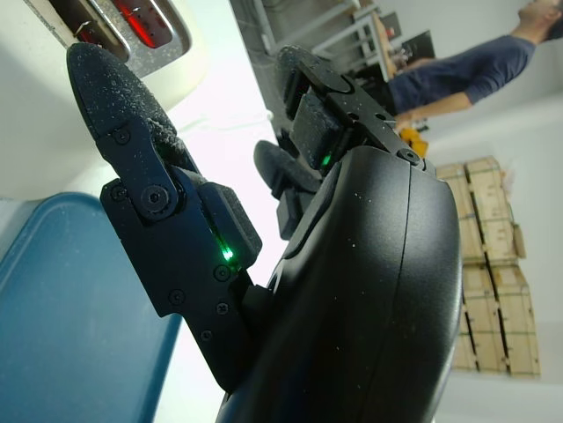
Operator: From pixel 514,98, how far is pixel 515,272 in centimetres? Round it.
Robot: around 172 centimetres
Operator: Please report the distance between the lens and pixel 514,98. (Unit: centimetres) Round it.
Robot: around 259 centimetres
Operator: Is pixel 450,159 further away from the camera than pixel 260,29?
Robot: yes
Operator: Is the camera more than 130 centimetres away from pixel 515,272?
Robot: yes
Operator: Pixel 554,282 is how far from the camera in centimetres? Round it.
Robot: around 245 centimetres
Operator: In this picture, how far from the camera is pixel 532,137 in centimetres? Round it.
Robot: around 252 centimetres
